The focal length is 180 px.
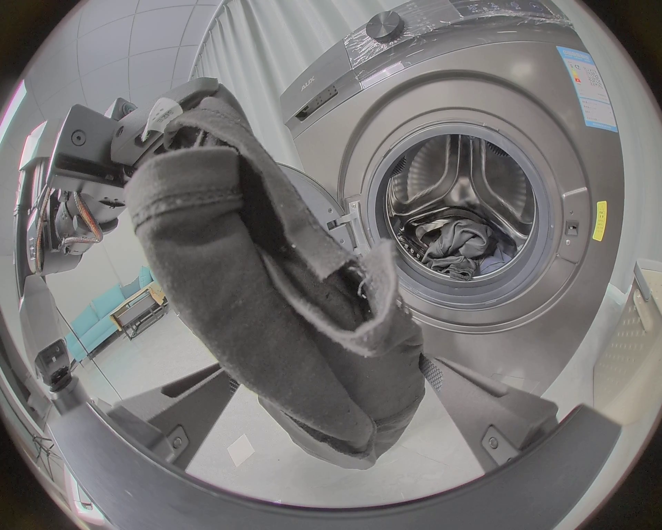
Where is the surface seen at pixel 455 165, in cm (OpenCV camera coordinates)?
(34.6, -27.4, 39.9)

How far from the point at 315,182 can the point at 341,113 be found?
5.57 inches

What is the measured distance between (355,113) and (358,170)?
0.350ft

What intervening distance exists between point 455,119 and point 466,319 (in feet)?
1.16

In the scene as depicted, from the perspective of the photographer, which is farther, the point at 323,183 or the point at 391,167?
the point at 323,183

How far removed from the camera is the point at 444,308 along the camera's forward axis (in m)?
0.33

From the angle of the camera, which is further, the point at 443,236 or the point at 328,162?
the point at 443,236

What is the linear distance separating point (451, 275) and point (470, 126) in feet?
1.00

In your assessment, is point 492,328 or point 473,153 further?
point 473,153

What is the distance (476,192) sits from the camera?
1.280 ft

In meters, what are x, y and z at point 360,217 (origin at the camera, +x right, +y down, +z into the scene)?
(0.063, -0.101, 0.381)

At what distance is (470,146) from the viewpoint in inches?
13.74

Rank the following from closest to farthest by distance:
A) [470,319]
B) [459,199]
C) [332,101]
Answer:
1. [332,101]
2. [470,319]
3. [459,199]

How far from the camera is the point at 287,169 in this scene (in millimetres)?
317

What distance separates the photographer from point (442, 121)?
184mm

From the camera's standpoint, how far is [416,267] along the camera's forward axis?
1.329 feet

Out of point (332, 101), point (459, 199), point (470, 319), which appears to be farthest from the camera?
point (459, 199)

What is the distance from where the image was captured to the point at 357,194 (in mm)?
357

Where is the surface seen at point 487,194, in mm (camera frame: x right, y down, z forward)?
(425, -192, 374)

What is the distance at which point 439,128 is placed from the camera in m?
0.19

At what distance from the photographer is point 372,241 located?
383 mm

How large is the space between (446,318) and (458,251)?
0.533ft

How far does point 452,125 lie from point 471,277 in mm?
301
